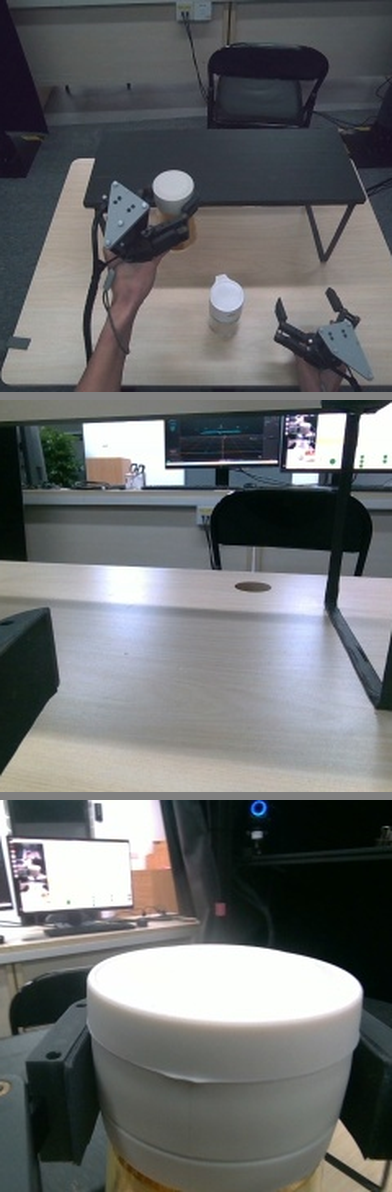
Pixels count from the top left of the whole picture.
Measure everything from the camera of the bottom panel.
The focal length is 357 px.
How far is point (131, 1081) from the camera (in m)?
0.07
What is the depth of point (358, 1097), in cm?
7.8
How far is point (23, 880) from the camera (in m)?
1.64
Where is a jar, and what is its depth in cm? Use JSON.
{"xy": [222, 1062], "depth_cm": 5.7}
